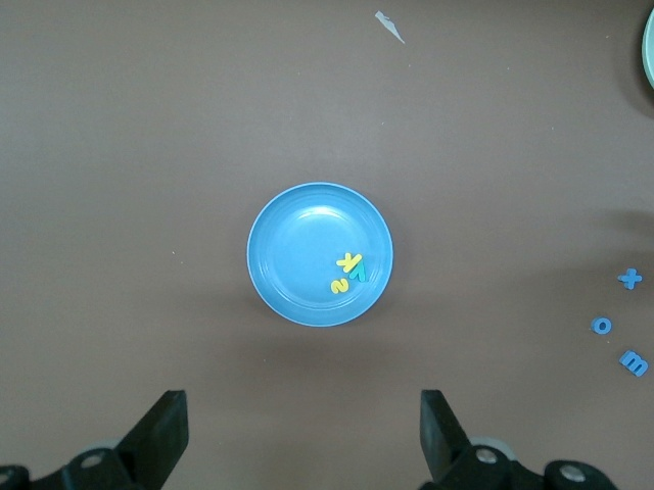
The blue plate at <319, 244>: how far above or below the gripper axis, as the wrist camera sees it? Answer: 1.4 in up
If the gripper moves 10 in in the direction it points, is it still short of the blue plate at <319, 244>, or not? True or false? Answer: true
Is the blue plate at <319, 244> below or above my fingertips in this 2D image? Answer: above
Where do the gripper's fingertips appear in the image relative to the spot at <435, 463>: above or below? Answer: above
